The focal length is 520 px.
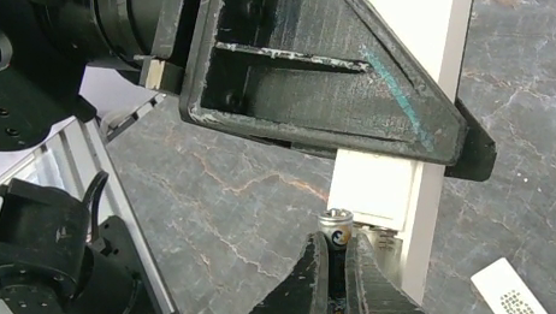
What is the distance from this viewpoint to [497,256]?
358 millimetres

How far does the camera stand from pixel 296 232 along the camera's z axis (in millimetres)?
454

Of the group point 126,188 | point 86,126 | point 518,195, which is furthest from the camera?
point 86,126

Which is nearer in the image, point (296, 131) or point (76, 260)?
point (296, 131)

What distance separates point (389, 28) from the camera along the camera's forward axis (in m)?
0.148

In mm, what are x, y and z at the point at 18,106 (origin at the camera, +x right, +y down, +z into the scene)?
(-117, -23, 255)

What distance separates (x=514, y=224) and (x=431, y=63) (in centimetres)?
26.7

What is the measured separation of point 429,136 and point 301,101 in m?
0.043

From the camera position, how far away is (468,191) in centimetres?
39.9

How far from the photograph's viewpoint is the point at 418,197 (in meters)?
0.144

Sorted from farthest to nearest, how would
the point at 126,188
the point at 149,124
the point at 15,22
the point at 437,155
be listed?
the point at 149,124 → the point at 126,188 → the point at 15,22 → the point at 437,155

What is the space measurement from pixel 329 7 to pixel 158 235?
41.3cm

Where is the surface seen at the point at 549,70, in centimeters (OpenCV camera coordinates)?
(23.5, -7.6, 42.9)

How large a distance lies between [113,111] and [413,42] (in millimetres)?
620

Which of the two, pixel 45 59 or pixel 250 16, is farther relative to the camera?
pixel 45 59

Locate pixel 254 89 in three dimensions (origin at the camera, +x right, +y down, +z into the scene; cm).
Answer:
(-0.7, -2.2, 17.2)

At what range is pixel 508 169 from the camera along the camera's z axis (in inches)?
15.50

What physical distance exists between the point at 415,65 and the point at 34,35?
0.181 m

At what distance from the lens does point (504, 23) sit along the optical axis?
48.2 centimetres

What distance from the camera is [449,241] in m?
0.383

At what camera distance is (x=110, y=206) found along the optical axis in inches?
23.23

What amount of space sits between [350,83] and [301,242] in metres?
0.308

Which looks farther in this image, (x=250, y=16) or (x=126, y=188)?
(x=126, y=188)
